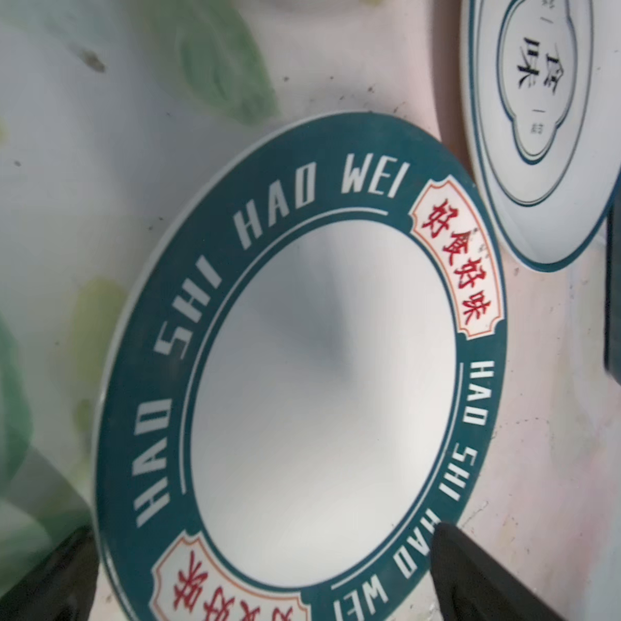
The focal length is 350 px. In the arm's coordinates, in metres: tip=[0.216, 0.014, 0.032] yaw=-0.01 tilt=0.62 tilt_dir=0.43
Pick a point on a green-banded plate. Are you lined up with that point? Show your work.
Green-banded plate: pixel (316, 387)
Spot straight below the gripper: (225, 500)
Gap right in the image: about 0.040 m
Gap up in the image: about 0.026 m
Image right, in the arm's axes = (cos(yaw), sin(yaw)) = (cos(-0.01), sin(-0.01)) = (1.000, -0.010)
Image up, in the arm's axes = (-sin(yaw), cos(yaw)) = (0.010, 1.000)
Move = gap right * image right + gap up * image up = 0.040 * (1.000, -0.010) + 0.026 * (0.010, 1.000) = (0.040, 0.026) m
New position = tip + move = (0.216, 0.014) + (0.040, 0.026) = (0.256, 0.040) m
Length of the move = sqrt(0.040^2 + 0.026^2) = 0.048 m
Lined up (within 0.02 m)? 0.048 >= 0.02, so no
